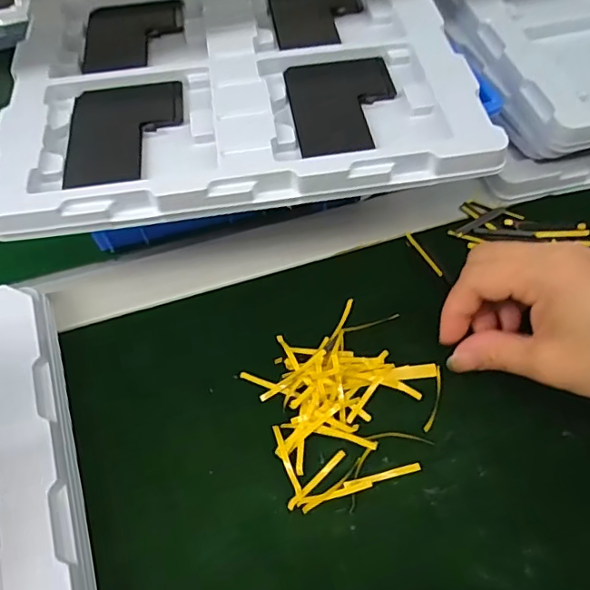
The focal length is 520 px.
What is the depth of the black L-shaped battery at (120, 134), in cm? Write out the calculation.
Edges: (70, 123), (182, 122)
Physical span ≈ 6.6 cm
Span in pixels = √((182 - 70)² + (123 - 122)²) = 112 px
Distance from the camera = focal length · physical span / span in pixels = 520 · 6.6 / 112 = 30.6 cm
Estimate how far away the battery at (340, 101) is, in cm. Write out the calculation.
Edges: (289, 107), (396, 93)
Physical span ≈ 6.5 cm
Span in pixels = √((396 - 289)² + (107 - 93)²) = 108 px
Distance from the camera = focal length · physical span / span in pixels = 520 · 6.5 / 108 = 31.3 cm
